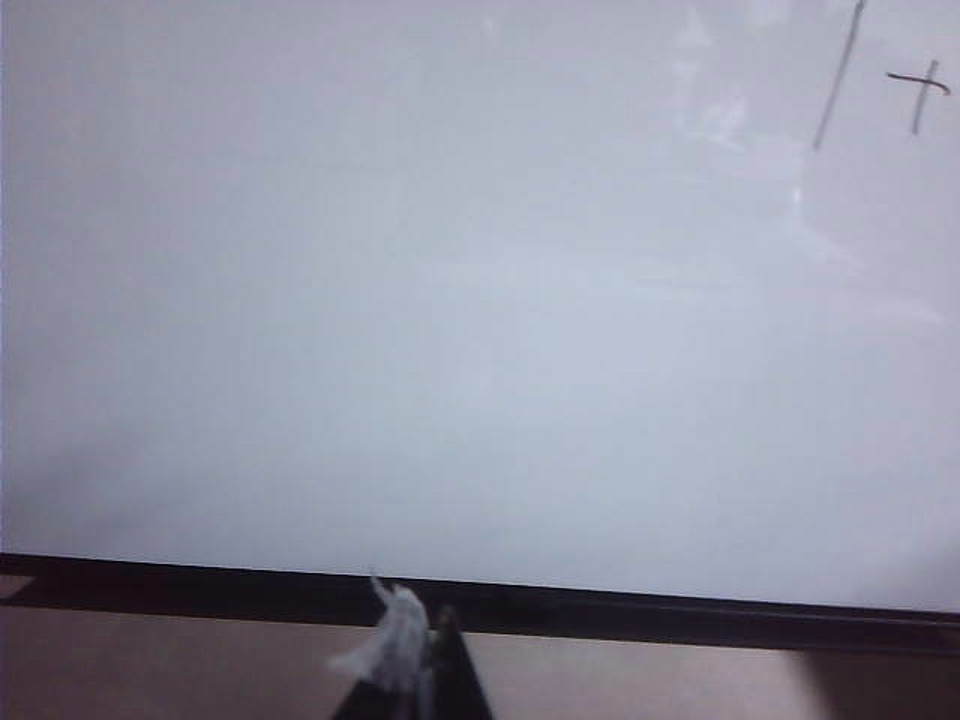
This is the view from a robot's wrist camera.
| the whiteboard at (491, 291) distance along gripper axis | 27.1 cm |
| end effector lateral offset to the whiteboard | Right by 0.6 cm |
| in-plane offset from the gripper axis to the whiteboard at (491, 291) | Right by 0.6 cm and down by 6.4 cm |
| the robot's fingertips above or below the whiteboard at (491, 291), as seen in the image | Below |
